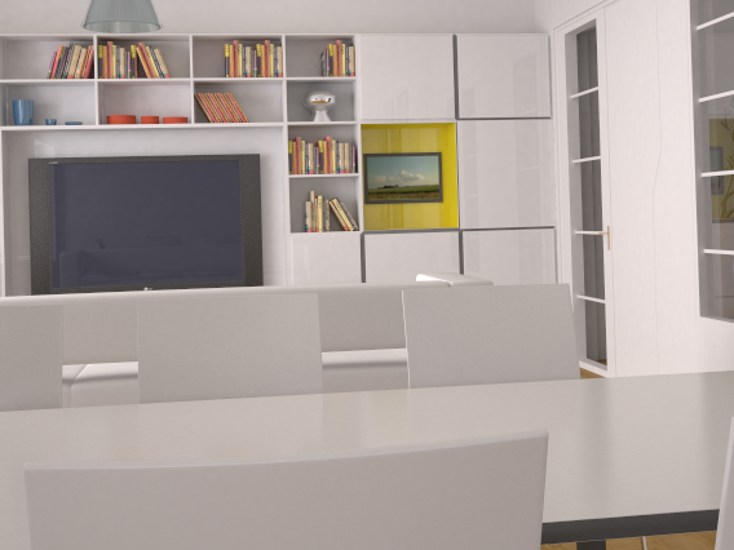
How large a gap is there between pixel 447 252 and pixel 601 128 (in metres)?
1.62

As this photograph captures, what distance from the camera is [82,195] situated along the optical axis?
330 inches

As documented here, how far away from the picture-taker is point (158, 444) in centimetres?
215

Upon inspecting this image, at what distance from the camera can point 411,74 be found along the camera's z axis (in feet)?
27.7

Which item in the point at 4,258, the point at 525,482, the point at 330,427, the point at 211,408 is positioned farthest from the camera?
the point at 4,258

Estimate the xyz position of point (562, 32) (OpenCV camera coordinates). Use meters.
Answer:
(1.43, -1.77, 8.24)

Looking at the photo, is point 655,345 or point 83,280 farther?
point 83,280

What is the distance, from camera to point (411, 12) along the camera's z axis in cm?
881

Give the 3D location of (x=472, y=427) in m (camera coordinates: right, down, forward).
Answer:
(0.20, 0.29, 2.20)

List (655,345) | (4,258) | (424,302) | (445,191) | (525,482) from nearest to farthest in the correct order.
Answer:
1. (525,482)
2. (424,302)
3. (655,345)
4. (4,258)
5. (445,191)

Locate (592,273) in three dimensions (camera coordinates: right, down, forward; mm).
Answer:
(1677, -14, 8477)

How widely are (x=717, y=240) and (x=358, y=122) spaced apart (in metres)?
3.25

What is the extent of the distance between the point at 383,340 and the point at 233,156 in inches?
164

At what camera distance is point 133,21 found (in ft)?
20.9

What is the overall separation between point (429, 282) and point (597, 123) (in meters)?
4.25

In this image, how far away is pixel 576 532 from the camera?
1528mm

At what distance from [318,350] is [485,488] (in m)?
1.99

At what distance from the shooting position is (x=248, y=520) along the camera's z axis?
1.03 meters

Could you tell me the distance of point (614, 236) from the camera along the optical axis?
7.40m

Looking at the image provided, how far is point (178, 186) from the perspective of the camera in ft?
27.8

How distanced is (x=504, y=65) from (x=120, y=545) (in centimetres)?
781

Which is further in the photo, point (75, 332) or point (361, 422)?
point (75, 332)

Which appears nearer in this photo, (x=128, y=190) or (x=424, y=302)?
(x=424, y=302)
